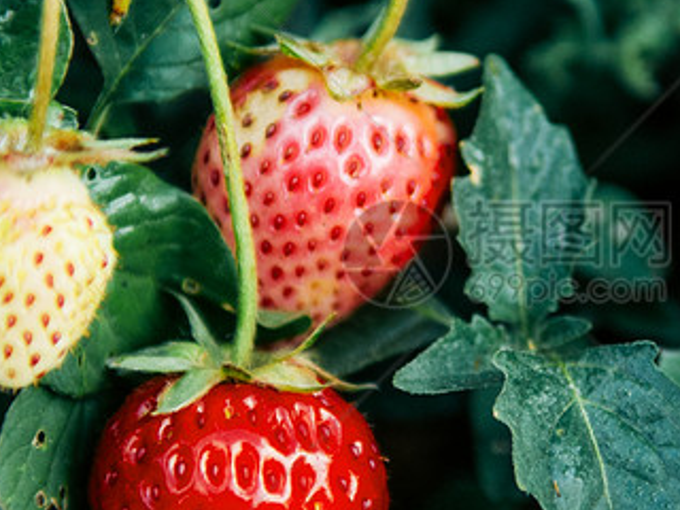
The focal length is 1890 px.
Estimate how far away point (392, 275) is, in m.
0.264
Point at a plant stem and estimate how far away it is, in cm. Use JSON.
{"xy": [226, 145], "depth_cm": 22.7}
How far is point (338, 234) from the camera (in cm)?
25.4
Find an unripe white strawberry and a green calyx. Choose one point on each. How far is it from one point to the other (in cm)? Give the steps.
Unripe white strawberry: pixel (20, 266), depth ≈ 21.0 cm
Green calyx: pixel (222, 366), depth ≈ 23.6 cm
Gap across the image ≈ 2.2 cm
Depth gap = 23.6 − 21.0 = 2.6 cm
Straight-line distance = √(gap across the image² + depth gap²) = √(2.2² + 2.6²) = 3.4 cm
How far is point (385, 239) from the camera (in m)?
0.259
